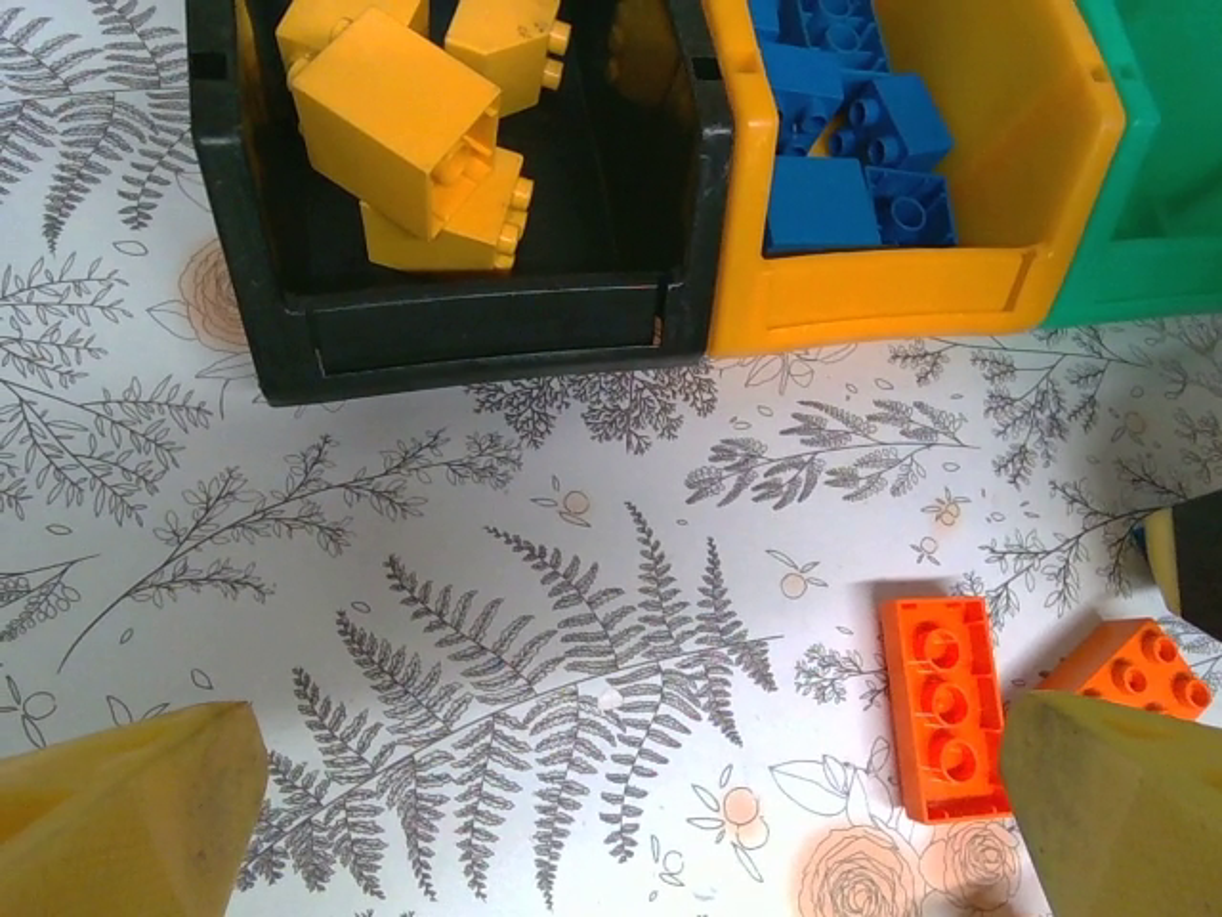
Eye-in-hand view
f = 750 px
Kindly provide the distance between the blue lego at (x=898, y=128) and the orange brick at (x=936, y=639). Give it in meters. 0.169
width of the blue lego at (x=898, y=128)? Give it in meters. 0.033
From where the camera stands, is the yellow-orange lego at (x=401, y=119) or the blue lego at (x=898, y=128) closer? yellow-orange lego
Measure the width of the yellow-orange lego at (x=401, y=119) from the image. Give it in meters. 0.052
